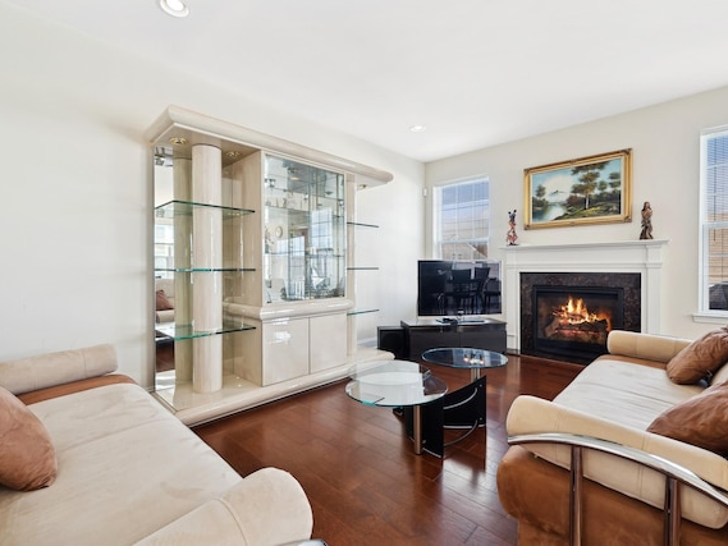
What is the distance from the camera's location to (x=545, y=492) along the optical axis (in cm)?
113

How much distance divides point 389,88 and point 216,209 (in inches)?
73.2

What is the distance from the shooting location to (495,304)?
13.8 ft

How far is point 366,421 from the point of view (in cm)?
245

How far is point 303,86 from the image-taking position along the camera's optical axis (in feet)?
9.98

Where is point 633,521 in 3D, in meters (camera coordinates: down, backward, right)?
(0.72, -0.99, 0.79)

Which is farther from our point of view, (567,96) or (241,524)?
(567,96)

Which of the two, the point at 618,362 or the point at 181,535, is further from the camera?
the point at 618,362

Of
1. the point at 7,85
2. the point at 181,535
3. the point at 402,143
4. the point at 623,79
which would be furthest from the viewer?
the point at 402,143

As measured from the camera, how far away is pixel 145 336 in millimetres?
2642

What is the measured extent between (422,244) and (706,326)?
325 cm

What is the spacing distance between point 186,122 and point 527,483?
267 cm

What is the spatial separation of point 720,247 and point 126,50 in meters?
5.32

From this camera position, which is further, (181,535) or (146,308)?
(146,308)

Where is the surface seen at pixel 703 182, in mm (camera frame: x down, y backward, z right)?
(-865, -3245, 3235)

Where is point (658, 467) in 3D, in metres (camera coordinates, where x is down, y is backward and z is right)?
(0.53, -0.92, 0.80)

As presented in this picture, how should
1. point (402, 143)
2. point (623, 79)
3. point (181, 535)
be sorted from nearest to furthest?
point (181, 535) → point (623, 79) → point (402, 143)

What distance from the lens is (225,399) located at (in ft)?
8.20

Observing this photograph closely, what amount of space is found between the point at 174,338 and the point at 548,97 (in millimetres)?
3876

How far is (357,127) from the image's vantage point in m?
3.95

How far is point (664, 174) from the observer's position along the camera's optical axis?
339 cm

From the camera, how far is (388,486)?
1723 millimetres

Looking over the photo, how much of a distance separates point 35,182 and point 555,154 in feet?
15.9
